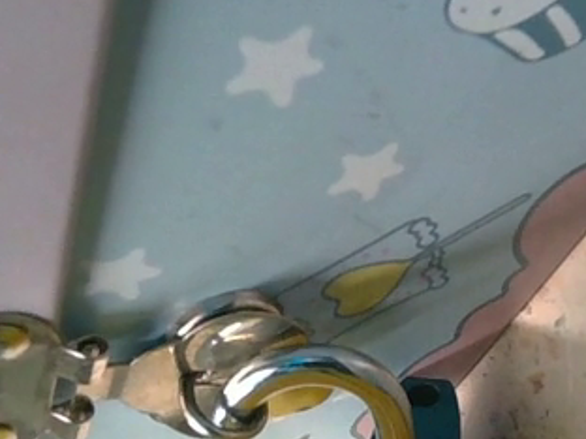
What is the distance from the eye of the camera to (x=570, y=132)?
71 mm

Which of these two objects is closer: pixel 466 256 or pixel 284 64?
pixel 284 64

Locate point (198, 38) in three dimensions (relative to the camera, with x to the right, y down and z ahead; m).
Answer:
(-0.006, -0.012, 0.052)

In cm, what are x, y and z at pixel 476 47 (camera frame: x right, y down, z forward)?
(1.5, -1.4, 6.0)

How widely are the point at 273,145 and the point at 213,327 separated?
0.021m

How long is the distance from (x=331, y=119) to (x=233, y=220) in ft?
0.042

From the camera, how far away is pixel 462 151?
0.225 ft

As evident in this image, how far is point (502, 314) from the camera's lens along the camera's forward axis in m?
0.095

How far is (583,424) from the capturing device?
0.282 ft

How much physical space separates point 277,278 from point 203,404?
0.016m

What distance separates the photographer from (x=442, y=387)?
9.3cm

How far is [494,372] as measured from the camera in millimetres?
101

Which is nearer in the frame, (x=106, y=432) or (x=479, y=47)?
(x=479, y=47)

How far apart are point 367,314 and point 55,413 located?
3.4 centimetres

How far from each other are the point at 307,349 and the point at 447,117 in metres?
0.027

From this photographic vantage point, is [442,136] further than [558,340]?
No

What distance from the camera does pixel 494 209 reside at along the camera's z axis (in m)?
0.077

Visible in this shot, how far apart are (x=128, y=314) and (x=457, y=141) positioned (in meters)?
0.035

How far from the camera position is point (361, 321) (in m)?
0.086

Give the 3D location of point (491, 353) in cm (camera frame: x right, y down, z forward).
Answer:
(2.8, 1.9, 10.2)

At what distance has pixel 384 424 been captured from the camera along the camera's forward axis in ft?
0.258
